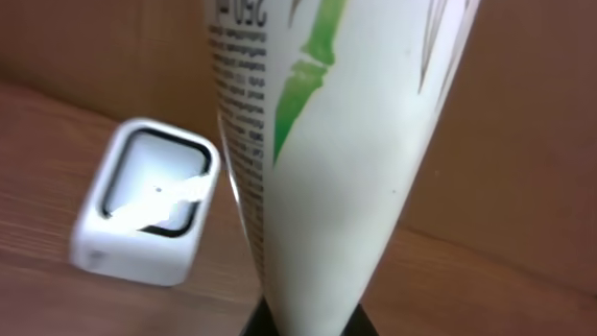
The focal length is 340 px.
Between point (559, 234) and the white tube seen at (332, 143), the one more in the foreground is the white tube seen at (332, 143).
In the real scene, point (564, 27) and the white tube seen at (332, 143) are separated by 31 cm, point to point.
The z-distance from the camera to the scanner seen at (144, 199) is 28 cm.
The scene depth at point (254, 37) is 6 cm.
Along the camera's viewing axis, point (581, 87) is 30 cm out.
From the viewpoint of this photo, point (48, 262) is 29 cm away.
